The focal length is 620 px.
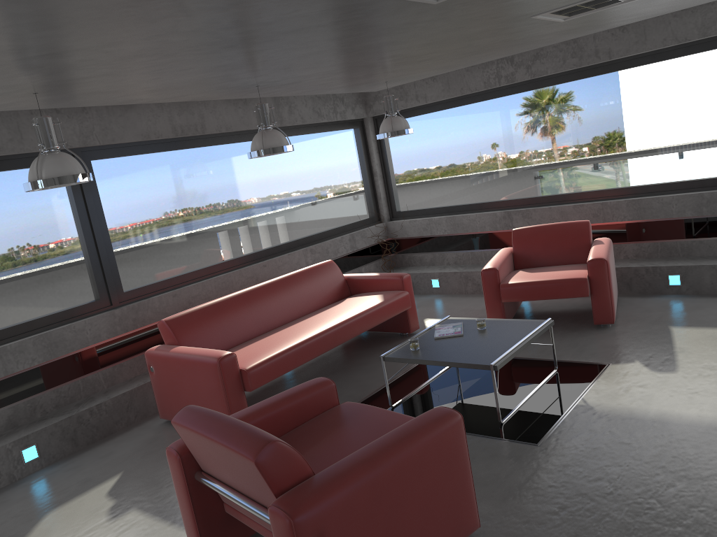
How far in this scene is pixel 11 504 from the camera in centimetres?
435

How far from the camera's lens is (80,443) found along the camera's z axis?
5115 mm

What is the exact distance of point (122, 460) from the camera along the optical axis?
4.75 meters

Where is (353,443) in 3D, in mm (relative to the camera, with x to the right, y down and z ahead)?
(-27, 895, 3169)

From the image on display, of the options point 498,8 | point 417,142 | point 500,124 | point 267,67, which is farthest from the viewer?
point 417,142

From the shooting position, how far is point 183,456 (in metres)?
3.10

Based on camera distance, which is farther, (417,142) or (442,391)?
(417,142)

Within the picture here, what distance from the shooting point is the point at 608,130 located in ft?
22.7

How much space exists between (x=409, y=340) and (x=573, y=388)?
125 cm

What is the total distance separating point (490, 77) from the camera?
292 inches

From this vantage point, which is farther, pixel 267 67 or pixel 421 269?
pixel 421 269

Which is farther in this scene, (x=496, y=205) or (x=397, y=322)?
(x=496, y=205)

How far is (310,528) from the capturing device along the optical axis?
7.81ft

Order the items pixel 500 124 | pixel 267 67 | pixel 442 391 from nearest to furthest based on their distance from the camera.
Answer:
pixel 267 67 < pixel 442 391 < pixel 500 124

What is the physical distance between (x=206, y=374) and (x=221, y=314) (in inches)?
39.0

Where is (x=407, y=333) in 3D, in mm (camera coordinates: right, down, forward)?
(521, 684, 6553)

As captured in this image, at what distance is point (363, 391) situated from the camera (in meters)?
5.25

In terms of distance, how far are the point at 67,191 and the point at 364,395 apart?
320 centimetres

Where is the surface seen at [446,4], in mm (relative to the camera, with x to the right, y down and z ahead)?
(473, -1423, 3343)

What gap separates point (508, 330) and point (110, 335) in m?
3.54

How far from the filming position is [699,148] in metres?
6.41

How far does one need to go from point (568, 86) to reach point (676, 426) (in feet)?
14.7

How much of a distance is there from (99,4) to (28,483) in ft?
12.5
